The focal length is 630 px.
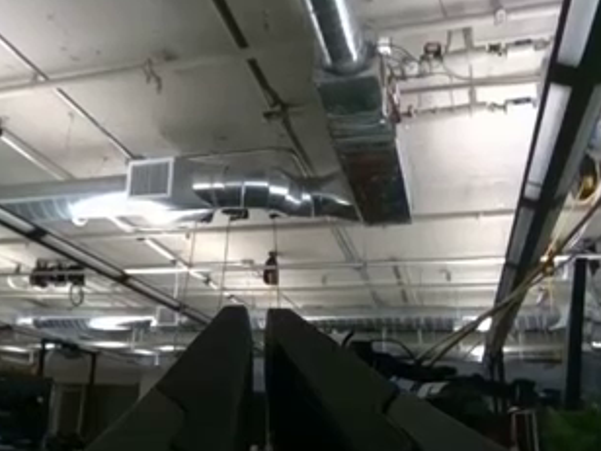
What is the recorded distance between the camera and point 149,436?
0.061 meters

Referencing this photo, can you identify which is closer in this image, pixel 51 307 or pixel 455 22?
pixel 455 22

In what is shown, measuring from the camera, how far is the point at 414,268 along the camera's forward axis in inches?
211.48

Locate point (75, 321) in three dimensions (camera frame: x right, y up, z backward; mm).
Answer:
(-1983, -841, -5320)

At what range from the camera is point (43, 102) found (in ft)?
11.238

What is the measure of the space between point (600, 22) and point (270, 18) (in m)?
1.468

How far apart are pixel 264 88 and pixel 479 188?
153.6 cm

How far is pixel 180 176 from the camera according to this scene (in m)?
4.014

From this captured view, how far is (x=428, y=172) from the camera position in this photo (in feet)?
12.860

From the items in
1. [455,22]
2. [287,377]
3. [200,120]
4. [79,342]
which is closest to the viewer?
[287,377]

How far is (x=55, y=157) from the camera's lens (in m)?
4.007

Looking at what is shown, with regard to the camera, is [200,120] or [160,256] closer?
[200,120]

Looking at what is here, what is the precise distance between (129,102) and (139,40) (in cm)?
54.5

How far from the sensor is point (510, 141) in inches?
141.82

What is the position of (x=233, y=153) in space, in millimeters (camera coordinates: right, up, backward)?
(-442, 459, -4008)

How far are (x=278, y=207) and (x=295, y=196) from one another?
0.458 ft

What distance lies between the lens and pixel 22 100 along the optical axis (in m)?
3.401

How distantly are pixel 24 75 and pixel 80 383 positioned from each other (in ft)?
9.201

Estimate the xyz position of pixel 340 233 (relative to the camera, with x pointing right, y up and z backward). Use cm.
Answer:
(27.7, -5.9, -490.9)

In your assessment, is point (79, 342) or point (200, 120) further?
point (79, 342)

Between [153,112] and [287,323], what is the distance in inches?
143.23

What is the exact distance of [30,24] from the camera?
2.868m

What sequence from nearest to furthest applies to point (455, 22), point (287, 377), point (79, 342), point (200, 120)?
point (287, 377)
point (455, 22)
point (200, 120)
point (79, 342)
